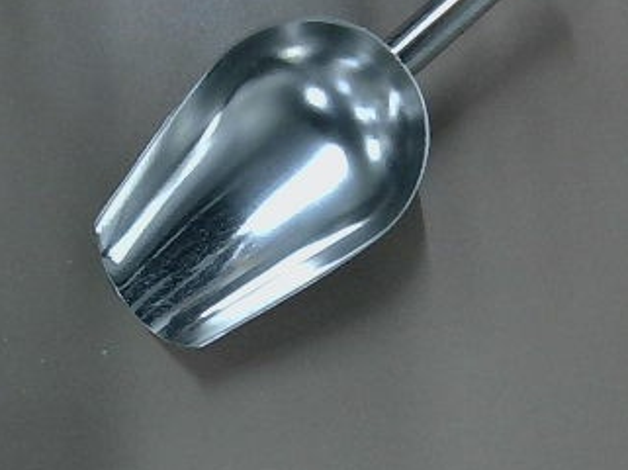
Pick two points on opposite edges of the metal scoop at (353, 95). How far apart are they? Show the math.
Physical size ≈ 7.8 cm
Edges: (283, 25), (423, 165)
Size in pixels = √((423 − 283)² + (165 − 25)²) = 198 px
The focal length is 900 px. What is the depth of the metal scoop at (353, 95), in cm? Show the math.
Distance from the camera = focal length × physical size / size in pixels = 900 × 7.8 / 198 = 35.5 cm
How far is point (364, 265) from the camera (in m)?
0.387
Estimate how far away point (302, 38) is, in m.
0.356
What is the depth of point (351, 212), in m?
0.359
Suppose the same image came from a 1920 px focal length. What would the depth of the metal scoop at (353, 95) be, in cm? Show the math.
Distance from the camera = focal length × physical size / size in pixels = 1920 × 7.8 / 198 = 75.6 cm
